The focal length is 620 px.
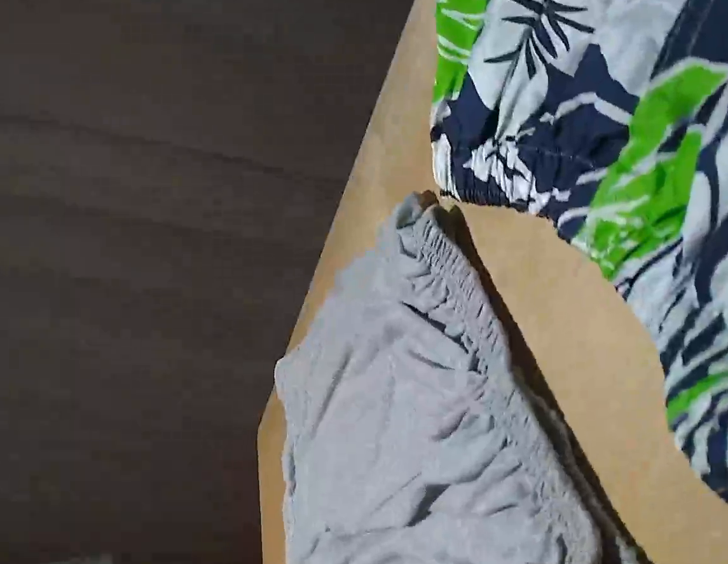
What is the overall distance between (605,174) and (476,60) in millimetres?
113

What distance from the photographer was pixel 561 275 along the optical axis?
0.263 metres

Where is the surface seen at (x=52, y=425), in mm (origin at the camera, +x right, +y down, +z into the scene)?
(-830, 363, 1540)

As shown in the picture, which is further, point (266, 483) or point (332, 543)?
point (266, 483)

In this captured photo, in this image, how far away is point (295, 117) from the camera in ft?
3.614

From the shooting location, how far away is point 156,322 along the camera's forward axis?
53.22 inches

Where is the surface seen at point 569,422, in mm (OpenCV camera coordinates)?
(81, 53, 239)

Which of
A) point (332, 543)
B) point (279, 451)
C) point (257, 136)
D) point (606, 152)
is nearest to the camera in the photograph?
point (606, 152)

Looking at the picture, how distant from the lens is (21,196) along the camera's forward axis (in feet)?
3.652

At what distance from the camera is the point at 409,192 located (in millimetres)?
432

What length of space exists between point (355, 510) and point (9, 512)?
1889 mm

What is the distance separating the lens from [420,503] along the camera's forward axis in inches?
12.42

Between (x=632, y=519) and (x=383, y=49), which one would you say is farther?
(x=383, y=49)

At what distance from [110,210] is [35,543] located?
57.98 inches

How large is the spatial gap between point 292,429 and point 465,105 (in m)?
0.388

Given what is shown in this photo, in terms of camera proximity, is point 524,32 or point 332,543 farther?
point 332,543

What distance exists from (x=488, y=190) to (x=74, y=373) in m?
1.373

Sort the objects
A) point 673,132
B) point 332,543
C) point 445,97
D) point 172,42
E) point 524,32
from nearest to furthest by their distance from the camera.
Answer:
point 673,132 → point 524,32 → point 445,97 → point 332,543 → point 172,42

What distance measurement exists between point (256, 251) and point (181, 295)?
0.200 m

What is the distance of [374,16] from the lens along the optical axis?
101.3 centimetres

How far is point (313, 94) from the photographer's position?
1.081 meters

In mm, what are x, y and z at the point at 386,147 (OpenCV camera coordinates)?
(18, -104, 491)

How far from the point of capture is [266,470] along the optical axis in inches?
28.80
